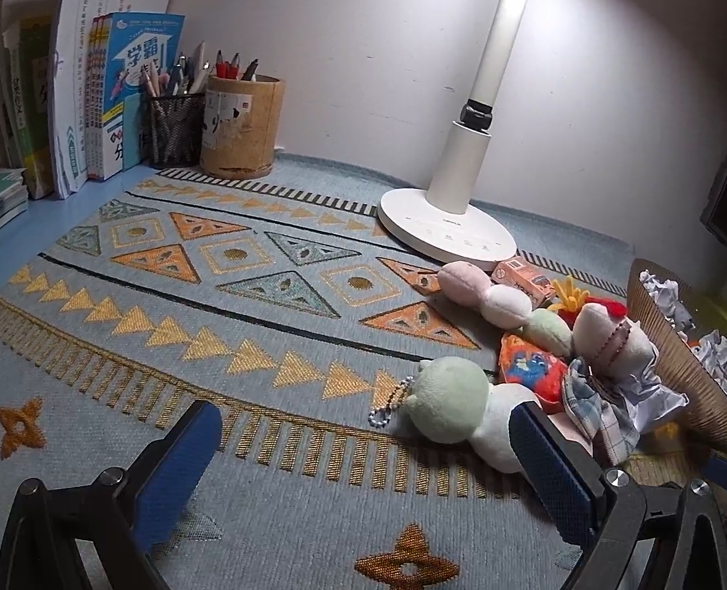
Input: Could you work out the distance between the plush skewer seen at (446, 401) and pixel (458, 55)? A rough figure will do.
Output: 40 cm
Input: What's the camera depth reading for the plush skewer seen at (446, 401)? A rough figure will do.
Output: 15 cm
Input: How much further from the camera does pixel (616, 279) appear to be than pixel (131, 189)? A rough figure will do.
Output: 11 cm
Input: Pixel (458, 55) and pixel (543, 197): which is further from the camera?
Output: Pixel (543, 197)
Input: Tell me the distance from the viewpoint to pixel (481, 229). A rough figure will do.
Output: 36 cm
